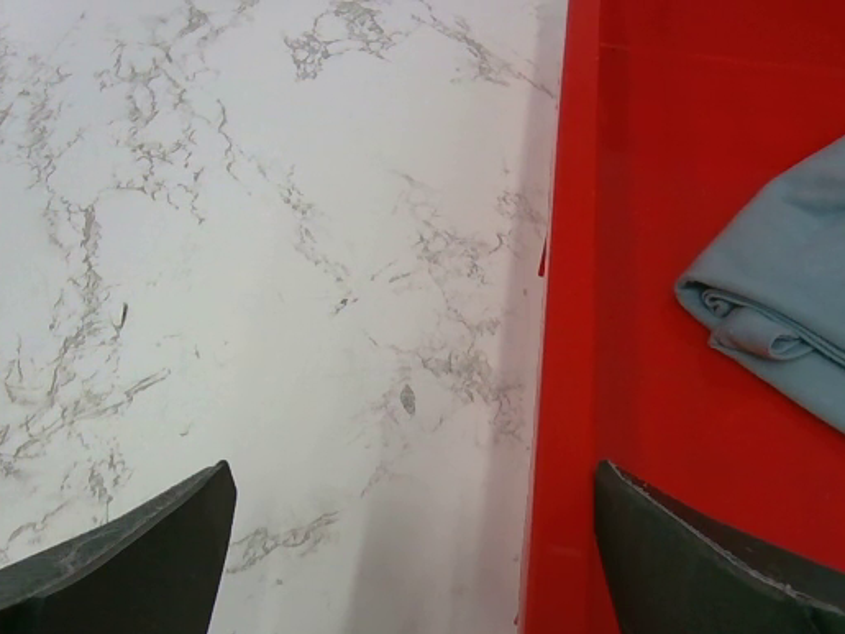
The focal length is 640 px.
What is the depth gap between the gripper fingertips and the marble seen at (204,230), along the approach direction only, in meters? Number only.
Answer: 0.17
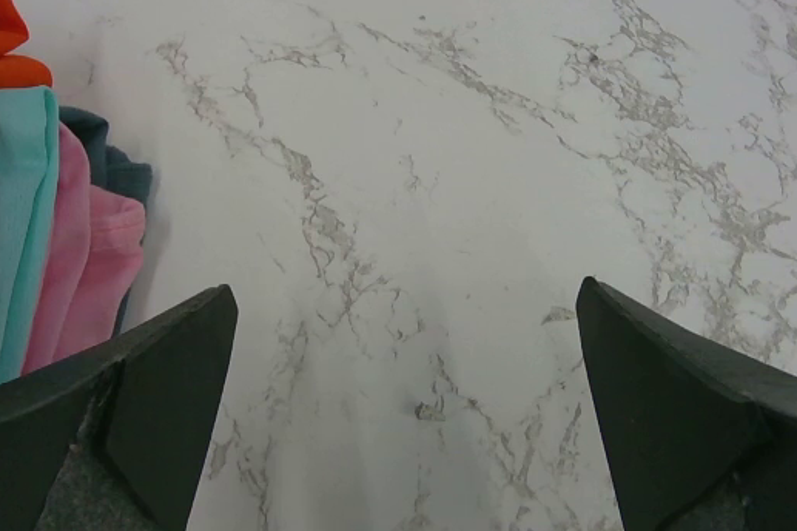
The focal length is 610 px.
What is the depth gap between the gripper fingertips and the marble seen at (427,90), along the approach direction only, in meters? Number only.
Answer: 0.15
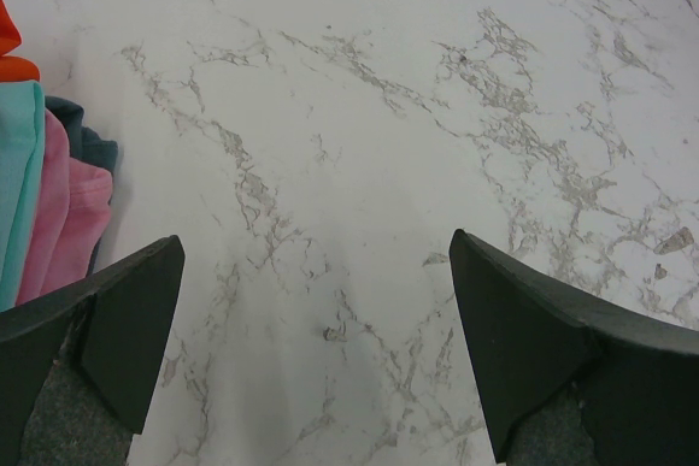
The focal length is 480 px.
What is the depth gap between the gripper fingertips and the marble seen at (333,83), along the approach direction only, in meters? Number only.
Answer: 0.15
